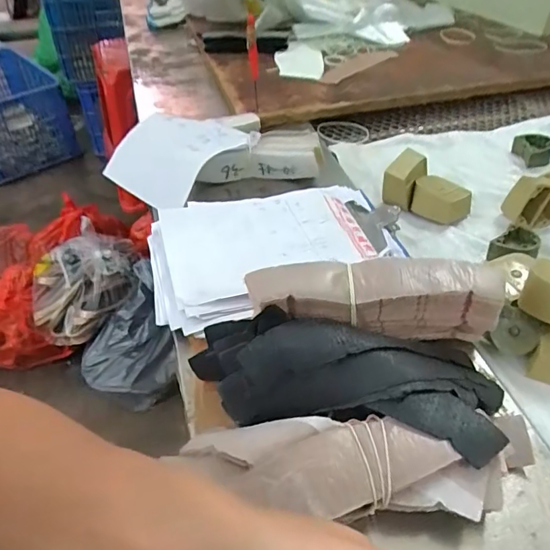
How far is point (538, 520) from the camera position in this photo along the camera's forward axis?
29.4 centimetres

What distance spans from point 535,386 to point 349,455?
0.638ft

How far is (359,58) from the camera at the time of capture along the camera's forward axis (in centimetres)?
82.0

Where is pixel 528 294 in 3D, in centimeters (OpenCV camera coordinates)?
(20.1, 1.6, 38.6)

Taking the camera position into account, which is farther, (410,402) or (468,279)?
(468,279)

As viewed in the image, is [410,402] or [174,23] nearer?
[410,402]

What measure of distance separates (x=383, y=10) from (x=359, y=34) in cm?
6.0

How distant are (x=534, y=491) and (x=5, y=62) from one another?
253.2 cm

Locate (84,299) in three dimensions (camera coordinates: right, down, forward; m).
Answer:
(-0.476, 0.061, 1.216)

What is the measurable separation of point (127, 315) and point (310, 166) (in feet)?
2.562

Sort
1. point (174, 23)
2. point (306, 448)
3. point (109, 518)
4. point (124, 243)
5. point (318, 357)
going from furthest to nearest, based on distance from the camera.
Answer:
point (124, 243)
point (174, 23)
point (318, 357)
point (306, 448)
point (109, 518)

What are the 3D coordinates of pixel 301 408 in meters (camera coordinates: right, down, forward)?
(0.018, 0.091, 0.331)

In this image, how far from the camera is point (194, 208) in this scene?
0.494m

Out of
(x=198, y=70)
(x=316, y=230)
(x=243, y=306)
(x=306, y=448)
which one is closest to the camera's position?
(x=306, y=448)

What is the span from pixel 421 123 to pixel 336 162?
21.2 centimetres

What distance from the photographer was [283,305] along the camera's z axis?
13.59 inches

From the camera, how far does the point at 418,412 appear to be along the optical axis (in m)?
0.309

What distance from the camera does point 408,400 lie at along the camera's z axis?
1.029 feet

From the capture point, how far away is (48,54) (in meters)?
2.245

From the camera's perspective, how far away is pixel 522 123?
0.705 m

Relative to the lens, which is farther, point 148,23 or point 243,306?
point 148,23

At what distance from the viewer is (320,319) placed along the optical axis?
1.148 feet

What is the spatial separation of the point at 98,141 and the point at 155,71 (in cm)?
142.9
